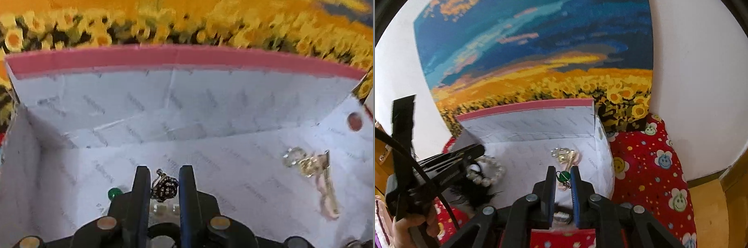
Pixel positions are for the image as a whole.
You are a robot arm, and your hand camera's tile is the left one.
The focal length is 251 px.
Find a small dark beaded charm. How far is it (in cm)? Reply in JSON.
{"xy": [164, 189], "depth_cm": 12.8}
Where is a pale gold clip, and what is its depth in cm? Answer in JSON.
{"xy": [326, 180], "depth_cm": 17.6}
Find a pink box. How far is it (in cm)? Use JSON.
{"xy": [179, 56], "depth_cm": 13.5}
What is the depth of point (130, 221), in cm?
7.9
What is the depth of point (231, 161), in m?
0.191
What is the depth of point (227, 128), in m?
0.204
